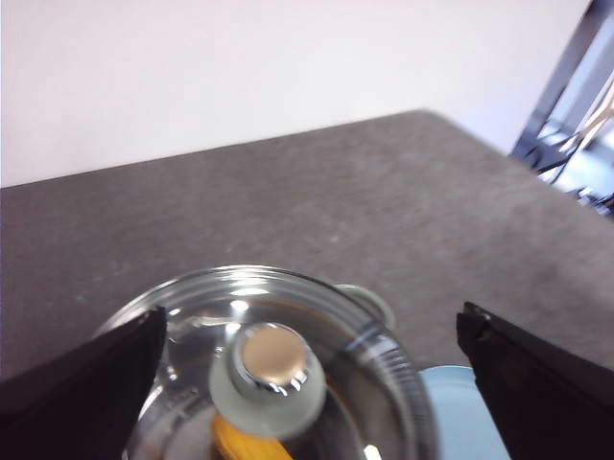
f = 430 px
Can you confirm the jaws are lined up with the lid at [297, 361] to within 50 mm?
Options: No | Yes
No
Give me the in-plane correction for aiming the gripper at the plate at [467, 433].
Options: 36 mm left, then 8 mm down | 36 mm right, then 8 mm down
36 mm right, then 8 mm down
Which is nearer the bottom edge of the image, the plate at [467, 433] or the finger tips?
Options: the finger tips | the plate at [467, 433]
the plate at [467, 433]
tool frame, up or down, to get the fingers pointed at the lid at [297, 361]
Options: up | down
down
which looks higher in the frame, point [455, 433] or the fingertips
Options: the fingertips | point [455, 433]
the fingertips
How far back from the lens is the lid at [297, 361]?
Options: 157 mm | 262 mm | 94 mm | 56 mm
262 mm
